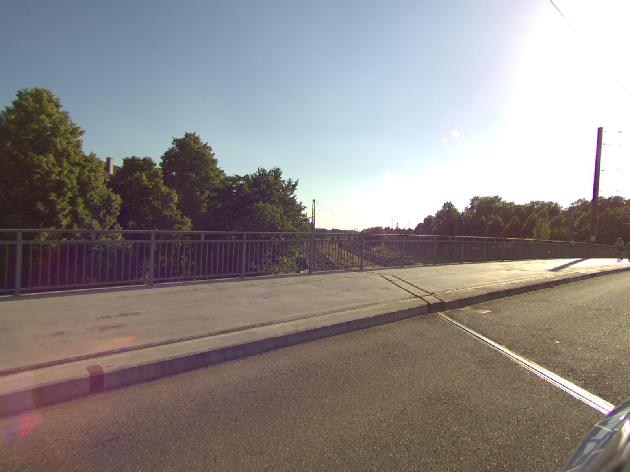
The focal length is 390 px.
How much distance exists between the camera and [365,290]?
8.66m

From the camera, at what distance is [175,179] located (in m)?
45.7

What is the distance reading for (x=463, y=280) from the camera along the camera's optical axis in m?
11.0

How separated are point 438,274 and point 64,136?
26.6m

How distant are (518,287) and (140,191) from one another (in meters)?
32.8

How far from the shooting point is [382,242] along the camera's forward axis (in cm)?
1388

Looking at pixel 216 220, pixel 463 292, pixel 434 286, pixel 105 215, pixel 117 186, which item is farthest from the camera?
pixel 117 186

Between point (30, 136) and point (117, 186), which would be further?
point (117, 186)

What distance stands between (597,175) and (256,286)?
3885 centimetres

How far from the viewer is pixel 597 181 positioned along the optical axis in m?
36.3

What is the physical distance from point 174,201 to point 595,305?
36.2 m

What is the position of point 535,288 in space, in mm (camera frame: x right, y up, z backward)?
(6230, -1427, -11463)

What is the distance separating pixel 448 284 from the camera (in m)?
9.91

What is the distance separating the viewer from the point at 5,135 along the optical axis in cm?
2463

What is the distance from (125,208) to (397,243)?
3078cm

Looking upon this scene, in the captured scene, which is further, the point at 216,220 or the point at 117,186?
the point at 117,186

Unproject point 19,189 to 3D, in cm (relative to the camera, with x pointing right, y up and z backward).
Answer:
(-1929, 290, -2449)

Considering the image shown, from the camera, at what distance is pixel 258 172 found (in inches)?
1527

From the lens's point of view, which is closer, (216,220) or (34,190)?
(34,190)

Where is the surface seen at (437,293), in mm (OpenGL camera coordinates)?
(2643, -1189, -8639)

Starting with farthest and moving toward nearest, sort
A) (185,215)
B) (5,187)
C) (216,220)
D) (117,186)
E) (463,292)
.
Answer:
(185,215), (117,186), (216,220), (5,187), (463,292)

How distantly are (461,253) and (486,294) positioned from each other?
9.48 meters

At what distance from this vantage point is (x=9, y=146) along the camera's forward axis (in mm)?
24709
